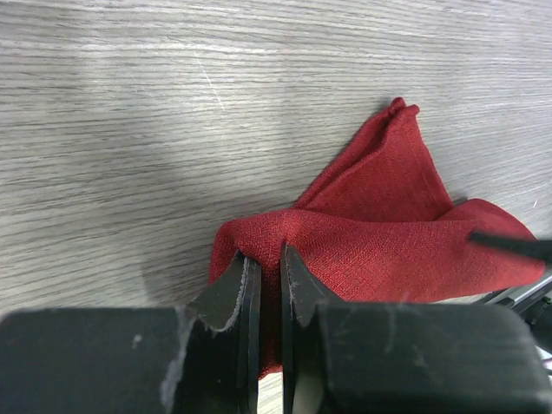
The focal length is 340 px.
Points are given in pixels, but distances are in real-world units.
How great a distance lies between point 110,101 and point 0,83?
0.093 feet

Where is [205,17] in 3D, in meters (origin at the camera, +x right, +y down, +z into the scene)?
(-0.025, -0.066, 0.119)

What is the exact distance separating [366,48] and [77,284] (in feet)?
0.53

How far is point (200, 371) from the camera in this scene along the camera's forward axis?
0.04 m

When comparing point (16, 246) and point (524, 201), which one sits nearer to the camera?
point (16, 246)

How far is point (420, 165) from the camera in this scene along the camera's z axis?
0.21 metres

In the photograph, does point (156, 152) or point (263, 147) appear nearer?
point (156, 152)

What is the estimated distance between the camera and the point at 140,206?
12.9 cm

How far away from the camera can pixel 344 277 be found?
160 mm

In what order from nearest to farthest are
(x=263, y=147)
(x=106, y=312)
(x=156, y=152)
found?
(x=106, y=312) → (x=156, y=152) → (x=263, y=147)

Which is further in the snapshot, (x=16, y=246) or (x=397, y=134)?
(x=397, y=134)

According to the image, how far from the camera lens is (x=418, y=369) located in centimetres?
3.0

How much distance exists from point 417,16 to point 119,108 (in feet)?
0.50

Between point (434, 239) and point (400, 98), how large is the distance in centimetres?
7.9

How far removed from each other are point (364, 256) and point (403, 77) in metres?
0.10

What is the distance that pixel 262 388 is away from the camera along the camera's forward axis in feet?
0.68

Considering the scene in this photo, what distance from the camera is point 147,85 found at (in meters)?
0.12

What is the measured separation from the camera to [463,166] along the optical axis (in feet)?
0.81

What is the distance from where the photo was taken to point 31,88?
10.0 centimetres

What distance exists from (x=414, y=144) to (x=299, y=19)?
0.10 m

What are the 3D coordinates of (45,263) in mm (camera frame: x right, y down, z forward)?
(-80, 20, 118)

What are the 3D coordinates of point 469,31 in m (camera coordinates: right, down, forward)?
(0.115, -0.104, 0.200)

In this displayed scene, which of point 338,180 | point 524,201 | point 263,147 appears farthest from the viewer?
point 524,201
